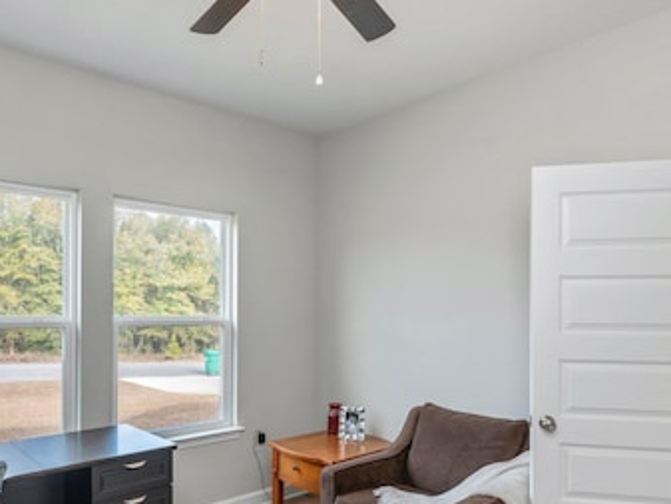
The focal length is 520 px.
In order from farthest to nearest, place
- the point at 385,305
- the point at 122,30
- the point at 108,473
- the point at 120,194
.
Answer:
1. the point at 385,305
2. the point at 120,194
3. the point at 122,30
4. the point at 108,473

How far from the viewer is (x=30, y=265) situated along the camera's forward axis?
2778mm

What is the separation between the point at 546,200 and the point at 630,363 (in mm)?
805

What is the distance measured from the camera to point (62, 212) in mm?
2935

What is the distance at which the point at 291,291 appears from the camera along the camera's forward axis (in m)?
4.07

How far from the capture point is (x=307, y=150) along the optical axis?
14.1ft

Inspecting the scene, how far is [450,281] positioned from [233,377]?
64.5 inches

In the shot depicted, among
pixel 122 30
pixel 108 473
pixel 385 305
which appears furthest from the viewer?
pixel 385 305

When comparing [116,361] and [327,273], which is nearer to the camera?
[116,361]

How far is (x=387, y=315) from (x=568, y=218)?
154 cm

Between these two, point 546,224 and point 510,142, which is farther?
point 510,142

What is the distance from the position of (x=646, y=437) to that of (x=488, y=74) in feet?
7.12

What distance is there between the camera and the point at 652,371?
7.73 feet

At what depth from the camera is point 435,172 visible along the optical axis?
360 cm

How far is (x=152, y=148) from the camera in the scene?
3321 millimetres

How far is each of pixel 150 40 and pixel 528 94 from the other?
2110 millimetres

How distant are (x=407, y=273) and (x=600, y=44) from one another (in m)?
1.63

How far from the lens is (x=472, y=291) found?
3329mm

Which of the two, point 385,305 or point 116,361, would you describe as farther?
point 385,305

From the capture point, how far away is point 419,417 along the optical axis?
3.15 meters

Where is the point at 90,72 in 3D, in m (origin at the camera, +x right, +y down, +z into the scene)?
(-1.47, -1.05, 3.07)

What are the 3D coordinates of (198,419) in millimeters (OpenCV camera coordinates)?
(-968, 1174, 3417)

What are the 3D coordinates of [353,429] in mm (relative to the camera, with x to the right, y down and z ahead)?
(110, 1258, 3560)
